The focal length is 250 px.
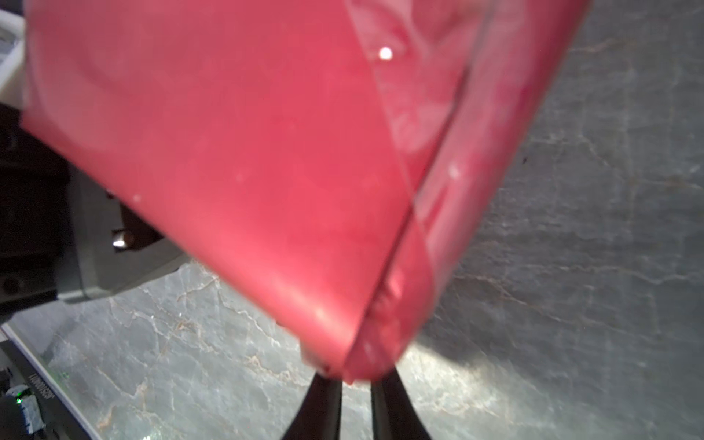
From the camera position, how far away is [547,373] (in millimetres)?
96

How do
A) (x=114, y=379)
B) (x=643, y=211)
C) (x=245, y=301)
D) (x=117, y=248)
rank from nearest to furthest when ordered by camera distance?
(x=643, y=211)
(x=117, y=248)
(x=245, y=301)
(x=114, y=379)

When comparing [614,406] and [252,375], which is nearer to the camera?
[614,406]

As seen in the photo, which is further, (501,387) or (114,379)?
(114,379)

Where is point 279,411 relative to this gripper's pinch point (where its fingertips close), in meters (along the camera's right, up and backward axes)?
(-0.045, -0.062, -0.054)

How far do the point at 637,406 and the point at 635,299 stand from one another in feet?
0.119

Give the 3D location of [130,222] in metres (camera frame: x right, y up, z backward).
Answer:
(-0.098, -0.004, -0.108)

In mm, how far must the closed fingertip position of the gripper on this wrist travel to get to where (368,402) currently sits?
51

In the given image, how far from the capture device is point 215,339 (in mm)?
166

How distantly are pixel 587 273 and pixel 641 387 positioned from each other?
4.0 cm

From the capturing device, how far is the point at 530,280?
0.096m

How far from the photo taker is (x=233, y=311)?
15.7 cm

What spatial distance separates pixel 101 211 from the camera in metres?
0.102

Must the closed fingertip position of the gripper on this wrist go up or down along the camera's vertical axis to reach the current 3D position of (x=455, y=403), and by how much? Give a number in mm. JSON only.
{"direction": "down", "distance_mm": 29}

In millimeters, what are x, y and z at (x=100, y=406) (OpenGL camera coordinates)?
(-238, -170, -231)

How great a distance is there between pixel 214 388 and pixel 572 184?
0.229 meters

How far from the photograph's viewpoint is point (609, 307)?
8.8 centimetres

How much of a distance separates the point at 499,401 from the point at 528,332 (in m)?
0.031

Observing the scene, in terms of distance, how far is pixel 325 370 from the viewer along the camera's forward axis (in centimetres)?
7.5

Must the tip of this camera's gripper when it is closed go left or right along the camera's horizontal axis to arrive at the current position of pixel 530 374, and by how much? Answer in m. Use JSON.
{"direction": "right", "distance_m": 0.070}

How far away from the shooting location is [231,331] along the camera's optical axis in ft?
0.523

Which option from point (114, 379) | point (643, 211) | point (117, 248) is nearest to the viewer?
point (643, 211)

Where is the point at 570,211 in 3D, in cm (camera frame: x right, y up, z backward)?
(7.8, 0.0, -9.0)

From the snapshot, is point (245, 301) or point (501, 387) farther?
point (245, 301)

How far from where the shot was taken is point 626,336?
0.086 metres

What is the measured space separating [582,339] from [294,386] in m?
0.139

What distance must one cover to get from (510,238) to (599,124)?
46mm
